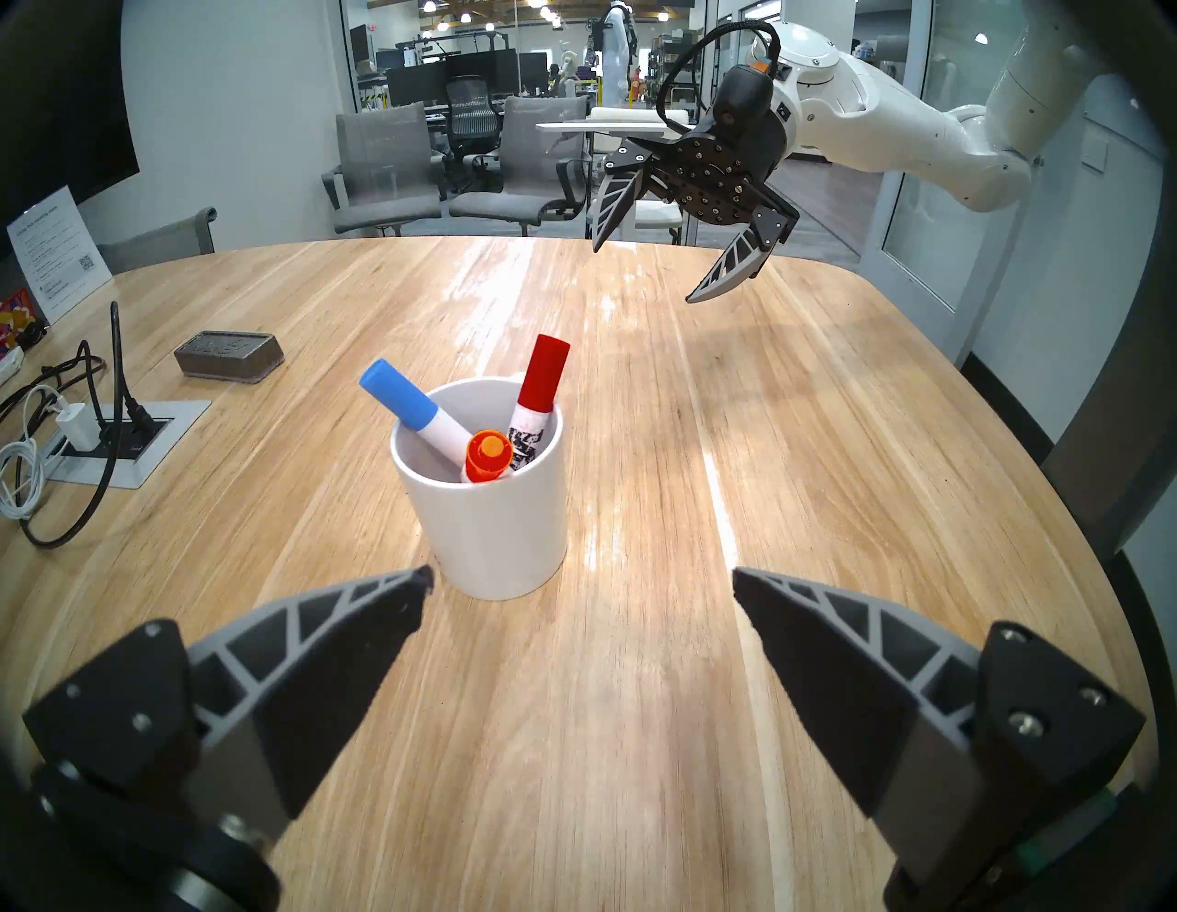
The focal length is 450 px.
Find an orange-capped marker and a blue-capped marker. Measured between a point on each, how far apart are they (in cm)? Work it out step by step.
Orange-capped marker: at (488, 454), depth ~ 19.9 cm
Blue-capped marker: at (394, 390), depth ~ 18.5 cm
Gap in the image plane ~ 4.6 cm
Depth gap = 19.9 - 18.5 = 1.4 cm
Total distance = sqrt(gap in the image plane**2 + depth gap**2) = sqrt(4.6**2 + 1.4**2) = 4.8 cm
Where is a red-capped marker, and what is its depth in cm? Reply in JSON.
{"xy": [537, 397], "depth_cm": 19.4}
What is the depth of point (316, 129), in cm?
177.0
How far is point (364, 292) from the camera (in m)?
0.57
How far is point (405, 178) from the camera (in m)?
2.01
